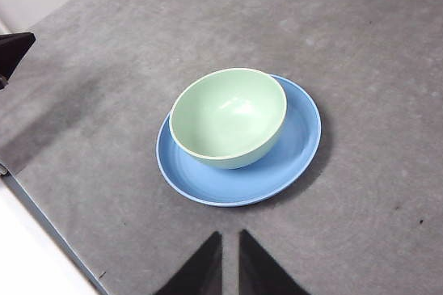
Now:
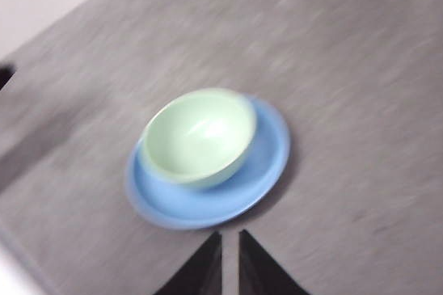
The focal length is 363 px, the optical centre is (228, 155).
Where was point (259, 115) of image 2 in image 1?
[292, 95]
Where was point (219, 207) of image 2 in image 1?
[248, 187]
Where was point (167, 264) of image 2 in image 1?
[194, 242]
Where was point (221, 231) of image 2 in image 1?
[250, 212]
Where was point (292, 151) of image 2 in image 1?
[326, 134]
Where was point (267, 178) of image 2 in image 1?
[299, 160]
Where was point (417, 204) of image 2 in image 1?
out of view
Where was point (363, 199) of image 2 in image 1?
[400, 187]
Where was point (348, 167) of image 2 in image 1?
[385, 153]
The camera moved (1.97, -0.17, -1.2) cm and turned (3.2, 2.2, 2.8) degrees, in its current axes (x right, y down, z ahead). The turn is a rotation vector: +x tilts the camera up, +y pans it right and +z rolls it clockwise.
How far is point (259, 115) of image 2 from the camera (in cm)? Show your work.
Same point in image 1: (292, 95)
Lens distortion: small
With the camera's turn undone = (292, 95) rotated by (-3.2, -2.2, -2.8) degrees = (275, 113)
Disparity in x = 275 - 259 = 16 px
Pixels from centre = 275 - 228 = 47 px
Depth = (focal length × move right - pixels from centre × move ahead) / disparity = (363 × 1.97 - 47 × (-1.2)) / 16 = (715.11 - (-56.4)) / 16 = 771.51 / 16 = 48.2 cm
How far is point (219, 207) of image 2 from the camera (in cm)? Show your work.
Same point in image 1: (248, 187)
Lens distortion: small
With the camera's turn undone = (248, 187) rotated by (-3.2, -2.2, -2.8) degrees = (236, 207)
Disparity in x = 236 - 219 = 17 px
Pixels from centre = 236 - 228 = 8 px
Depth = (focal length × move right - pixels from centre × move ahead) / disparity = (363 × 1.97 - 8 × (-1.2)) / 17 = (715.11 - (-9.6)) / 17 = 724.71 / 17 = 42.6 cm
